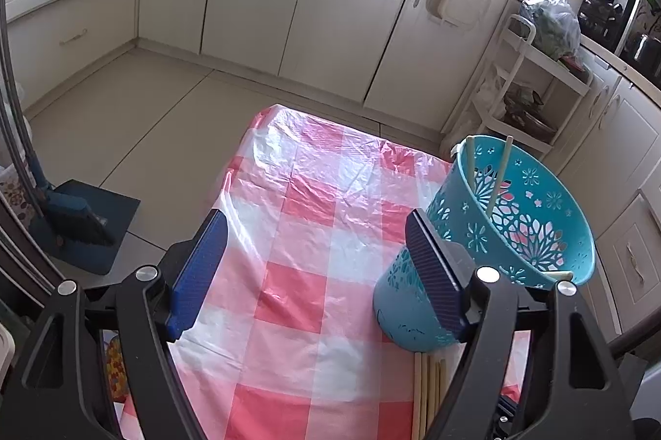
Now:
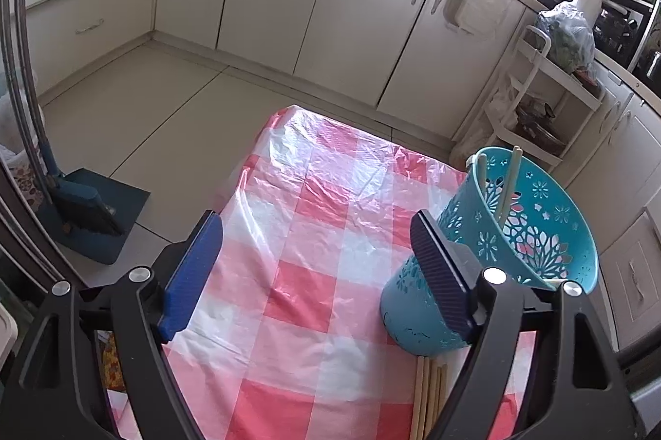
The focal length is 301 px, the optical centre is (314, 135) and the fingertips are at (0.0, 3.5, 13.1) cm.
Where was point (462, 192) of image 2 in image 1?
[448, 183]
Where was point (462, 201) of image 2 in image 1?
[448, 192]
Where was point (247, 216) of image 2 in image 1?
[233, 219]
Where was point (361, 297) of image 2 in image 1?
[353, 295]
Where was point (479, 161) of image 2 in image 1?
[465, 151]
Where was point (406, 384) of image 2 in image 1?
[404, 381]
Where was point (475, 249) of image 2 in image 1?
[465, 242]
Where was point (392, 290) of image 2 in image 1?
[384, 287]
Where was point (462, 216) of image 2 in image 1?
[449, 208]
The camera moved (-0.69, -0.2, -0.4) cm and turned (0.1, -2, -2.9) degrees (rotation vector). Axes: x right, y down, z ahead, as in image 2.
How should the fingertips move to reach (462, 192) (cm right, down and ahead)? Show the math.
Match in image 1: (448, 183)
Lens distortion: too large to triangulate
Depth by eye ≈ 16.8 cm
Right of the camera ≈ 9.2 cm
Down from the camera ≈ 3.5 cm
Offset = (right, down, depth) − fingertips = (9.2, 3.5, 16.8) − (0.0, 3.5, 13.1) = (9.2, 0.0, 3.7) cm
Between the fingers? no
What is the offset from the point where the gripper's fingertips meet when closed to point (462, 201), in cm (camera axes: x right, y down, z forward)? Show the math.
Match in image 1: (448, 192)
Lens distortion: too large to triangulate
Depth by eye ≈ 16.4 cm
Right of the camera ≈ 9.0 cm
Down from the camera ≈ 4.0 cm
Offset = (right, down, depth) − fingertips = (9.0, 4.0, 16.4) − (0.0, 3.5, 13.1) = (9.0, 0.5, 3.3) cm
Between the fingers? no
